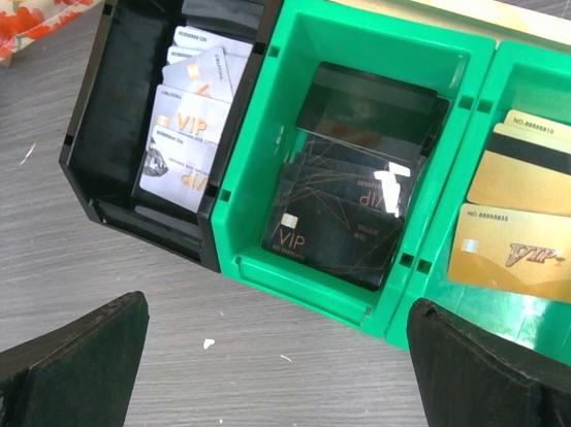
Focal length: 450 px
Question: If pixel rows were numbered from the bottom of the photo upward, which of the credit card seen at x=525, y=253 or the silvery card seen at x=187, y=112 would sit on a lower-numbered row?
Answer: The credit card.

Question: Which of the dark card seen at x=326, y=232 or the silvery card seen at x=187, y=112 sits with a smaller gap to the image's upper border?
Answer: The silvery card.

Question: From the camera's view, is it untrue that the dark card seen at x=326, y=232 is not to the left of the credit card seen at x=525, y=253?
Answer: Yes.

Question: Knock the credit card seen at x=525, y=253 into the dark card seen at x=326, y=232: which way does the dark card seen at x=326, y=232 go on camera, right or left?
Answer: Left.

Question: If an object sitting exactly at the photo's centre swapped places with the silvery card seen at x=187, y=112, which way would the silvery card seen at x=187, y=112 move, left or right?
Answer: Right.

